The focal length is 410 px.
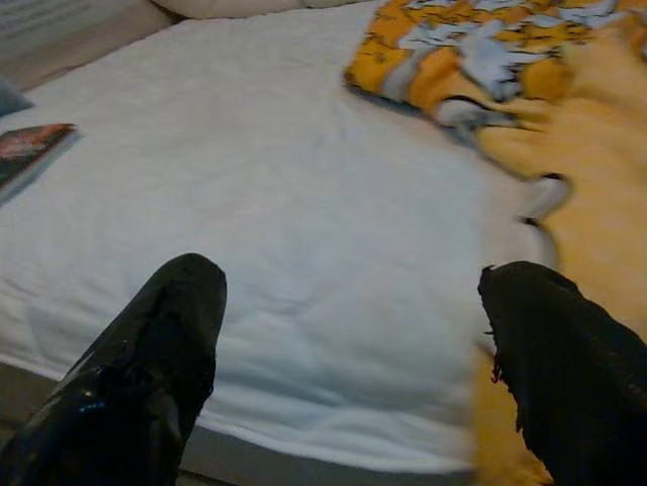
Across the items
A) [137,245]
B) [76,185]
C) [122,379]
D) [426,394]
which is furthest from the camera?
[76,185]

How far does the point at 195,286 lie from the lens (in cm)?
8.7

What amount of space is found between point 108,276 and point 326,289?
228 mm

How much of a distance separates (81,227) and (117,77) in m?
0.611

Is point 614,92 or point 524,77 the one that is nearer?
point 614,92

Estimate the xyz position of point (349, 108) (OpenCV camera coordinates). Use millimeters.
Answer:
(40, -192, 607)

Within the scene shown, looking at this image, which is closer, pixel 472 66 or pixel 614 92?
pixel 614 92

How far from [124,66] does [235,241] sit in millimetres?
834

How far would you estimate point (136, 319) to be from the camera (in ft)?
0.228

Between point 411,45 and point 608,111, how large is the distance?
51.7 centimetres

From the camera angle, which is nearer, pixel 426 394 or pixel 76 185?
pixel 426 394

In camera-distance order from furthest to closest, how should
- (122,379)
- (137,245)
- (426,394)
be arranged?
(137,245) > (426,394) > (122,379)

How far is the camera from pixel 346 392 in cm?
33.8

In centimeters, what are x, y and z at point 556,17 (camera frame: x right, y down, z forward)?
(44.3, -41.8, 77.7)

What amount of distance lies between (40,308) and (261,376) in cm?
25.5

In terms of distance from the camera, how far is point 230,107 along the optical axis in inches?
26.94

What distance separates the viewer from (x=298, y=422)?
352mm

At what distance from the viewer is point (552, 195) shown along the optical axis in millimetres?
312

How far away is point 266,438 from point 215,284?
12.13 inches

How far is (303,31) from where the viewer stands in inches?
39.51

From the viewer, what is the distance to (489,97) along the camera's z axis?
1.430 feet

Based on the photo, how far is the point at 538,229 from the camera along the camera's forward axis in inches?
11.93

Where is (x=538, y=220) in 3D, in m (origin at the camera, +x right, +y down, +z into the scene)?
(0.162, -0.014, 0.307)
